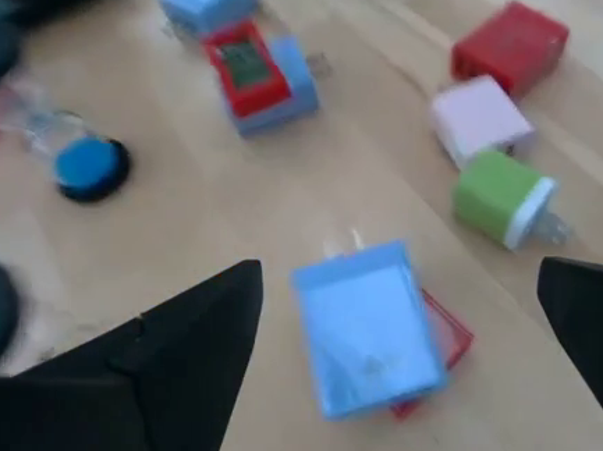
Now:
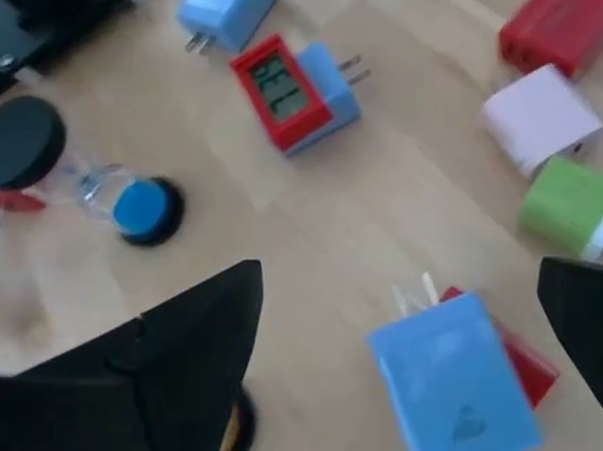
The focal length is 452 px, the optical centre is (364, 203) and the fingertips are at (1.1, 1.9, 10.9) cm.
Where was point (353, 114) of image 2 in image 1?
[311, 103]
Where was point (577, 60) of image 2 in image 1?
[516, 78]
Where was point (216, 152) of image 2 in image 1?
[174, 125]
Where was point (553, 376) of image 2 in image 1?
[469, 340]
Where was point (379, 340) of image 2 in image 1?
[301, 279]
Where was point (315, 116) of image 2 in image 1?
[275, 91]
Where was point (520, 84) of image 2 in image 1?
[464, 89]
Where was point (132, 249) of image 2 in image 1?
[68, 203]
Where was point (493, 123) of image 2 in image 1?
[437, 120]
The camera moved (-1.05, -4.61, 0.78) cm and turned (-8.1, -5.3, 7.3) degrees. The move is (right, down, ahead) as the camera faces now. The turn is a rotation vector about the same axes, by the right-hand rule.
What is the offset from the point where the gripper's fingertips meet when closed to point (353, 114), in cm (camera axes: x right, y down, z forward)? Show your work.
In image 1: (311, 103)
Lens distortion: small
Without the rotation = (311, 103) rotated by (8.1, 5.3, -7.3) degrees = (335, 40)
Shift in y = 40 − 114 = -74 px
Pixels from centre = 40 − 203 = -163 px
Depth = (focal length × move down − pixels from centre × move ahead) ÷ shift = (452 × (-4.61) − (-163) × 0.78) ÷ (-74) = (-2083.72 − (-127.14)) ÷ (-74) = -1956.58 ÷ (-74) = 26.4 cm
Right of the camera = (x − centre x) × depth ÷ focal length = (353 − 364) × 26.4 ÷ 452 = -0.6 cm
Down from the camera = (y − centre y) × depth ÷ focal length = (114 − 203) × 26.4 ÷ 452 = -5.2 cm
From the fingertips = (right, down, depth) − fingertips = (-0.6, -5.2, 26.4) − (1.1, 1.9, 10.9) = (-1.7, -7.1, 15.5) cm
Between the fingers? no
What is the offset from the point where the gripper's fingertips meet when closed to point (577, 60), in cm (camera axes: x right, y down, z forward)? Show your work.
In image 1: (516, 78)
Lens distortion: small
Without the rotation = (516, 78) rotated by (8.1, 5.3, -7.3) degrees = (551, -23)
Shift in y = -23 − 60 = -83 px
Pixels from centre = -23 − 203 = -226 px
Depth = (focal length × move down − pixels from centre × move ahead) ÷ shift = (452 × (-4.61) − (-226) × 0.78) ÷ (-83) = (-2083.72 − (-176.28)) ÷ (-83) = -1907.44 ÷ (-83) = 23.0 cm
Right of the camera = (x − centre x) × depth ÷ focal length = (577 − 364) × 23.0 ÷ 452 = 10.8 cm
Down from the camera = (y − centre y) × depth ÷ focal length = (60 − 203) × 23.0 ÷ 452 = -7.3 cm
From the fingertips = (right, down, depth) − fingertips = (10.8, -7.3, 23.0) − (1.1, 1.9, 10.9) = (9.7, -9.2, 12.1) cm
Between the fingers? no
